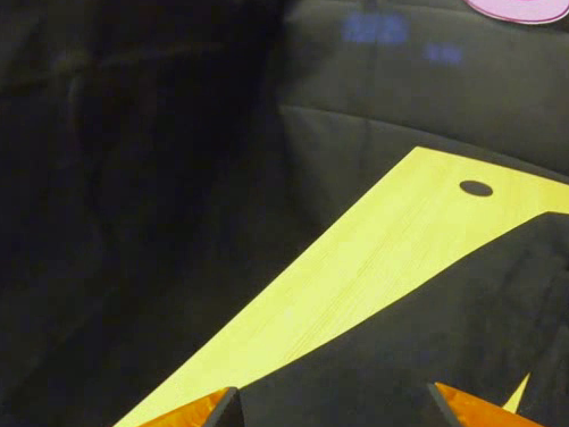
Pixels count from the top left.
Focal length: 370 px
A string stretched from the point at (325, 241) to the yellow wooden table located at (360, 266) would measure 5.4 centimeters.
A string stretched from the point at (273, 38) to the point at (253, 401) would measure 82.6 centimeters.
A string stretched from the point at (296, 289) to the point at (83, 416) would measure 45.5 centimeters.
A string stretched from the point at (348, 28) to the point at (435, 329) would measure 78.9 centimeters.
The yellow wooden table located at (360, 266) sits 30.8 centimeters from the camera.
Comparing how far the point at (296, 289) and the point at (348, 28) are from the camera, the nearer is the point at (296, 289).
